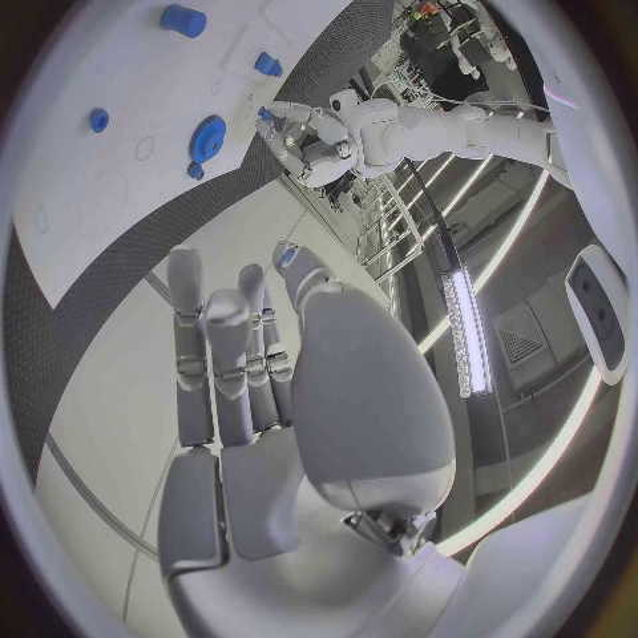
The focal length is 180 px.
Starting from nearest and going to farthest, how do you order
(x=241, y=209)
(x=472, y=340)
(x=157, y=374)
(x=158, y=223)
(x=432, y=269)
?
(x=158, y=223), (x=472, y=340), (x=157, y=374), (x=241, y=209), (x=432, y=269)

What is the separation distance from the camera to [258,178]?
476 millimetres

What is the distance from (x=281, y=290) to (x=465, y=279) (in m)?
0.952

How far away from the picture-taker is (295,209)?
3.879 ft

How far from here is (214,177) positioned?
266 mm

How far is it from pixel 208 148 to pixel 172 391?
0.924 m

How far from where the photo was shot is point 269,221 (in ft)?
3.580

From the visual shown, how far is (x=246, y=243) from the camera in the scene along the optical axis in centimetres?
101.0

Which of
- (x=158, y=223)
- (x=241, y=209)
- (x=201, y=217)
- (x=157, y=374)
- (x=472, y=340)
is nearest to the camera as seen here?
(x=158, y=223)

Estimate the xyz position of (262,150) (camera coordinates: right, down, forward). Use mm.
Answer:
(-125, -329, 357)

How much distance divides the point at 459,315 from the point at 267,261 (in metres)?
1.015

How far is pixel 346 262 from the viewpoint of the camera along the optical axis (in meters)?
1.316

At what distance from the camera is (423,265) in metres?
2.758

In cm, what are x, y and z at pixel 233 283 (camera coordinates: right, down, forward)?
(-46.1, -15.7, 96.2)

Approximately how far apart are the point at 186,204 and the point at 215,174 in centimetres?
7.0

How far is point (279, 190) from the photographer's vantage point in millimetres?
1124

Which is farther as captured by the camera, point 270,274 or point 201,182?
point 270,274

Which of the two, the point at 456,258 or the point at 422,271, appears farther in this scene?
the point at 422,271

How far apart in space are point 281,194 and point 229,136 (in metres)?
1.037

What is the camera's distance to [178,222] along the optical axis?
0.835ft

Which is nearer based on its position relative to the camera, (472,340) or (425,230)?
(472,340)

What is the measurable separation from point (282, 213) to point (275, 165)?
0.662 m

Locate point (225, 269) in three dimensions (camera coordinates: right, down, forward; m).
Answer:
(-0.509, -0.226, 0.947)
